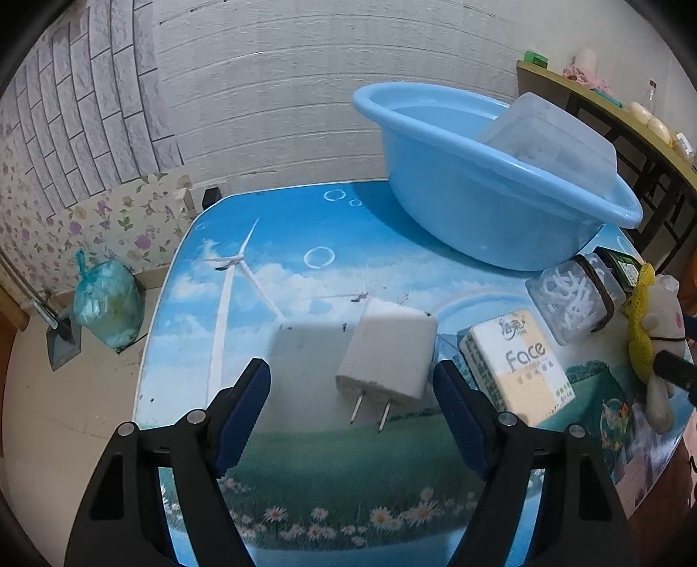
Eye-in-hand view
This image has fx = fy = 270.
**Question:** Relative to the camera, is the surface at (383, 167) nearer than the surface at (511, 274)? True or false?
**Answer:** false

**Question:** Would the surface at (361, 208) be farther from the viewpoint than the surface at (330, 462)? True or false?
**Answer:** true

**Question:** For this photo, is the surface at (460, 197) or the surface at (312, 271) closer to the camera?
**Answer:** the surface at (460, 197)

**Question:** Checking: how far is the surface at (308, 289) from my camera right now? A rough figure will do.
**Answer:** about 0.17 m

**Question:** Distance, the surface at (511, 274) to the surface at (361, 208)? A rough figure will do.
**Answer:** about 0.13 m

